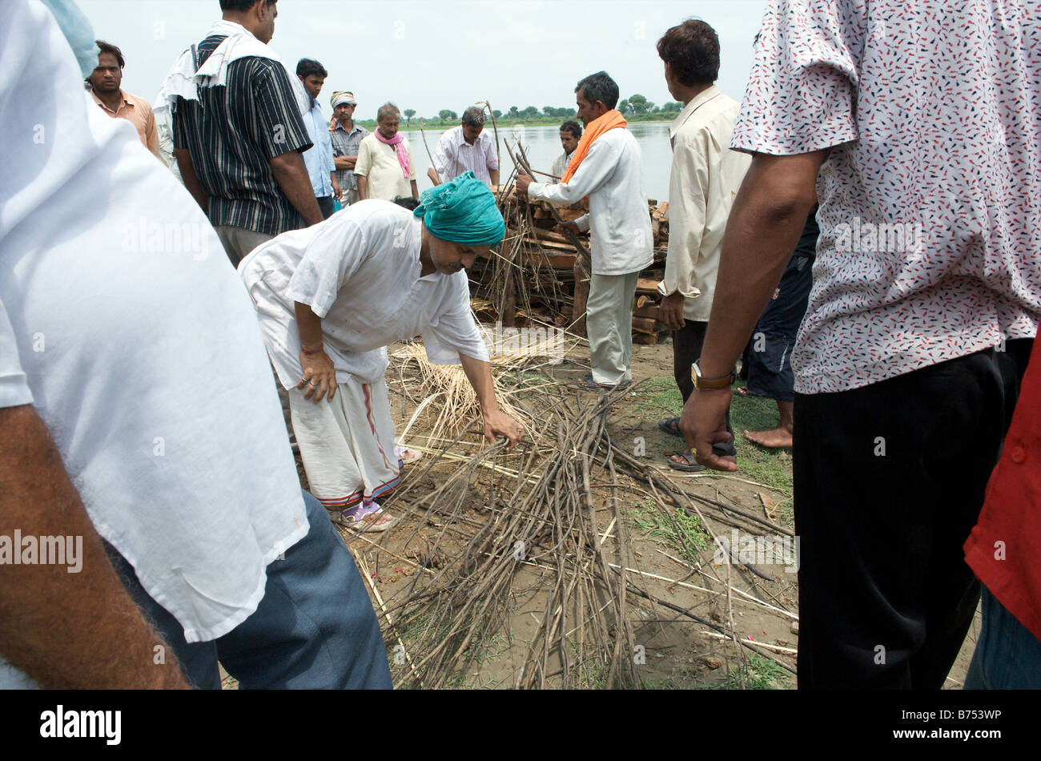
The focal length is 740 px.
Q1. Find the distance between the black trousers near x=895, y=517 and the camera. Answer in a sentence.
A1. That's 4.3 feet.

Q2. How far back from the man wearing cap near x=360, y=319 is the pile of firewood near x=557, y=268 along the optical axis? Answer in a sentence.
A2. The pile of firewood near x=557, y=268 sits 7.9 feet further back.

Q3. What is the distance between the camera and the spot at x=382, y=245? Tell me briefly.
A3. 7.4 feet or so.

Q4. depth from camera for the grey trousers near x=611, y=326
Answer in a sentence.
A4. I'd say 12.1 feet.

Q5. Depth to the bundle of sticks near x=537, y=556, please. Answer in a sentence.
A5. It's roughly 7.9 feet from the lens.

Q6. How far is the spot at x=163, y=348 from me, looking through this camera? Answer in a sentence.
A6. The spot at x=163, y=348 sits about 3.0 feet away.

